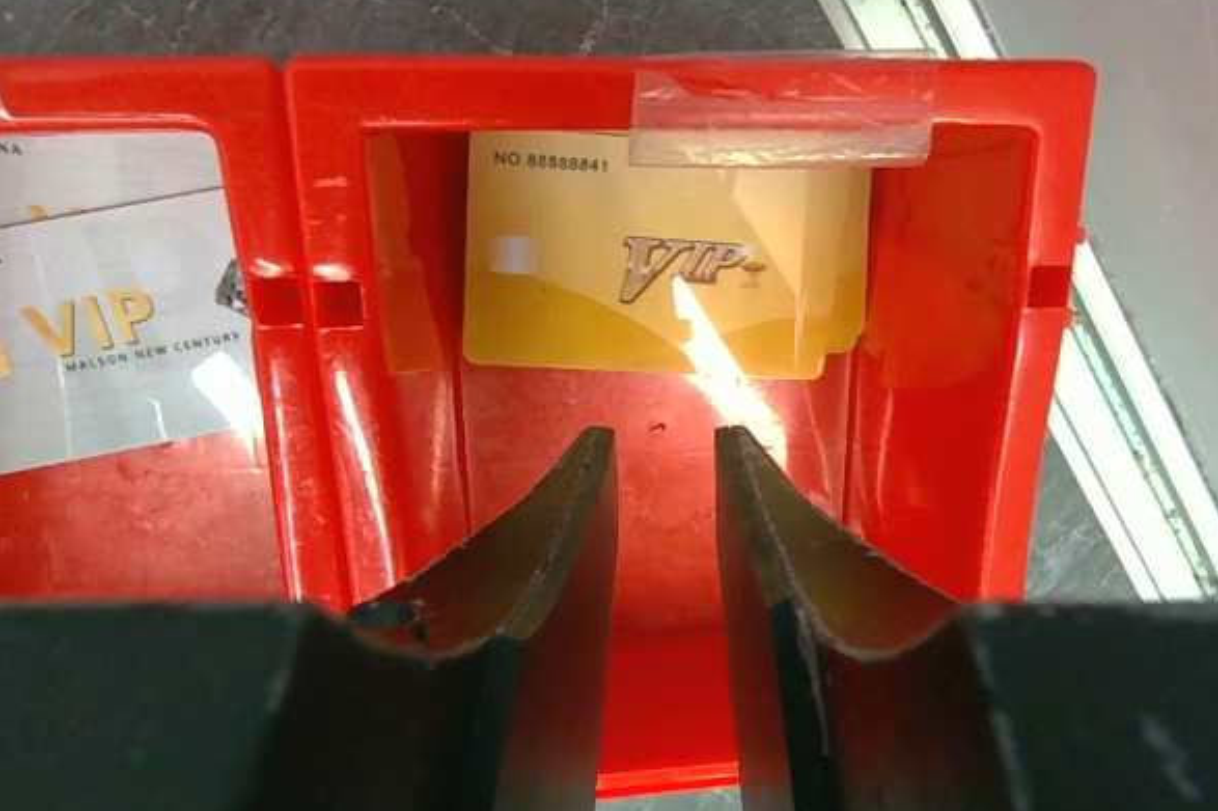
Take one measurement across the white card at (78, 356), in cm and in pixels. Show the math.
Real size ≈ 5.5 cm
Edge pixels: (54, 220), (96, 455)
Size in the image = √((96 − 54)² + (455 − 220)²) = 239 px
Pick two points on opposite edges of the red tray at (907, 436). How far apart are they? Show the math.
Real size ≈ 11.7 cm
Edge pixels: (332, 424), (1041, 429)
Size in the image = √((1041 − 332)² + (429 − 424)²) = 709 px
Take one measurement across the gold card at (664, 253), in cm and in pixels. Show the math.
Real size ≈ 8.6 cm
Edge pixels: (468, 245), (841, 262)
Size in the image = √((841 − 468)² + (262 − 245)²) = 373 px
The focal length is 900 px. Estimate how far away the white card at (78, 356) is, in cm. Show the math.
Distance from the camera = focal length × real size / size in the image = 900 × 5.5 / 239 = 20.7 cm
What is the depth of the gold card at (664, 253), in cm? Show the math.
Distance from the camera = focal length × real size / size in the image = 900 × 8.6 / 373 = 20.8 cm
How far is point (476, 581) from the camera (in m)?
0.08
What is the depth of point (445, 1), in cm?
19.6
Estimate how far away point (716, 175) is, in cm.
20.0
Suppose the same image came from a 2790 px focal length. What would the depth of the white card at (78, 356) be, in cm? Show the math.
Distance from the camera = focal length × real size / size in the image = 2790 × 5.5 / 239 = 64.2 cm
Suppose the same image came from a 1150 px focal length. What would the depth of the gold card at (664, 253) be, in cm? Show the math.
Distance from the camera = focal length × real size / size in the image = 1150 × 8.6 / 373 = 26.5 cm
